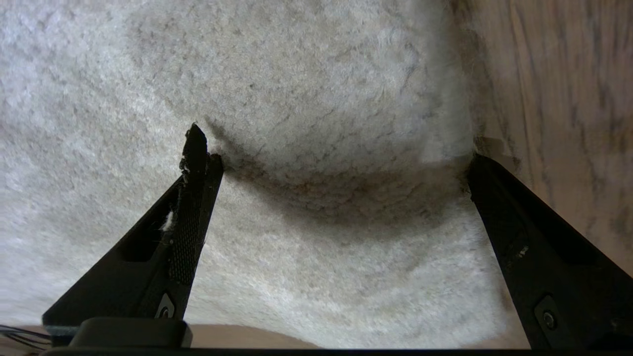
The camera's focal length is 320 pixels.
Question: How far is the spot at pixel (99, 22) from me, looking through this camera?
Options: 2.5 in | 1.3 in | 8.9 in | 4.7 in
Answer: 4.7 in

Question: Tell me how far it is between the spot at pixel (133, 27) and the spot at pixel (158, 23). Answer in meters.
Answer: 0.010 m

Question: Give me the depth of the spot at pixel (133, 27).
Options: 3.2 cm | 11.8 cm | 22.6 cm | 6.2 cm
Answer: 11.8 cm

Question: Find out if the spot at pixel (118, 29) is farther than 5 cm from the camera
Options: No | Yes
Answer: Yes

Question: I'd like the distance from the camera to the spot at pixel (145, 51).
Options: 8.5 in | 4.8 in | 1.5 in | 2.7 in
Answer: 4.8 in

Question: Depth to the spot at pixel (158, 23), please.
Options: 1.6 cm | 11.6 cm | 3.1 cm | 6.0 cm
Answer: 11.6 cm

